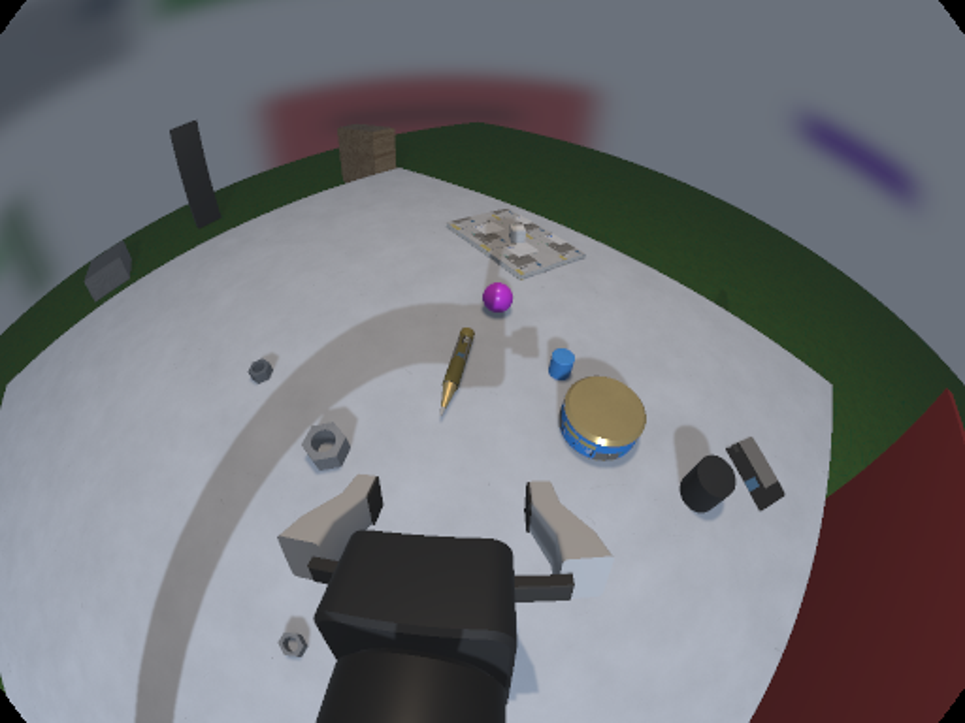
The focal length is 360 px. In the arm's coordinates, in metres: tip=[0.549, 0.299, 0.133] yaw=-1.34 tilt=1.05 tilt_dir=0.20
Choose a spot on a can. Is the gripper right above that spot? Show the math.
Can: at (602, 418)
Going straight down, the gripper lands at: (456, 560)
Error right in the picture: about 0.126 m
Error up in the picture: about 0.122 m
Picture right, in the arm's axes = (cos(yaw), sin(yaw)) = (cos(-1.34), sin(-1.34)) = (0.229, -0.973)
Picture up, in the arm's axes = (-sin(yaw), cos(yaw)) = (0.973, 0.229)
Move = error right * picture right + error up * picture up = 0.126 * (0.229, -0.973) + 0.122 * (0.973, 0.229) = (0.148, -0.095) m
Target = tip + move = (0.549, 0.299) + (0.148, -0.095) = (0.697, 0.204) m
Length of the move = sqrt(0.148^2 + (-0.095)^2) = 0.176 m
Lined up (within 0.02 m)? 0.176 >= 0.02, so no
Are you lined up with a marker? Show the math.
Marker: at (457, 366)
Going straight down, the gripper lands at: (456, 560)
Error right in the picture: about -0.013 m
Error up in the picture: about 0.196 m
Picture right, in the arm's axes = (cos(yaw), sin(yaw)) = (cos(-1.34), sin(-1.34)) = (0.229, -0.973)
Picture up, in the arm's axes = (-sin(yaw), cos(yaw)) = (0.973, 0.229)
Move = error right * picture right + error up * picture up = -0.013 * (0.229, -0.973) + 0.196 * (0.973, 0.229) = (0.188, 0.058) m
Target = tip + move = (0.549, 0.299) + (0.188, 0.058) = (0.737, 0.357) m
Length of the move = sqrt(0.188^2 + 0.058^2) = 0.197 m
Lined up (within 0.02 m)? 0.197 >= 0.02, so no
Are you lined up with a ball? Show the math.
Ball: at (498, 298)
Going straight down, the gripper lands at: (456, 560)
Error right in the picture: about 0.030 m
Error up in the picture: about 0.302 m
Picture right, in the arm's axes = (cos(yaw), sin(yaw)) = (cos(-1.34), sin(-1.34)) = (0.229, -0.973)
Picture up, in the arm's axes = (-sin(yaw), cos(yaw)) = (0.973, 0.229)
Move = error right * picture right + error up * picture up = 0.030 * (0.229, -0.973) + 0.302 * (0.973, 0.229) = (0.301, 0.040) m
Target = tip + move = (0.549, 0.299) + (0.301, 0.040) = (0.850, 0.339) m
Length of the move = sqrt(0.301^2 + 0.040^2) = 0.304 m
Lined up (within 0.02 m)? 0.304 >= 0.02, so no
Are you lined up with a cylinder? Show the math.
Cylinder: at (560, 364)
Going straight down, the gripper lands at: (456, 560)
Error right in the picture: about 0.097 m
Error up in the picture: about 0.199 m
Picture right, in the arm's axes = (cos(yaw), sin(yaw)) = (cos(-1.34), sin(-1.34)) = (0.229, -0.973)
Picture up, in the arm's axes = (-sin(yaw), cos(yaw)) = (0.973, 0.229)
Move = error right * picture right + error up * picture up = 0.097 * (0.229, -0.973) + 0.199 * (0.973, 0.229) = (0.216, -0.049) m
Target = tip + move = (0.549, 0.299) + (0.216, -0.049) = (0.765, 0.250) m
Length of the move = sqrt(0.216^2 + (-0.049)^2) = 0.221 m
Lined up (within 0.02 m)? 0.221 >= 0.02, so no
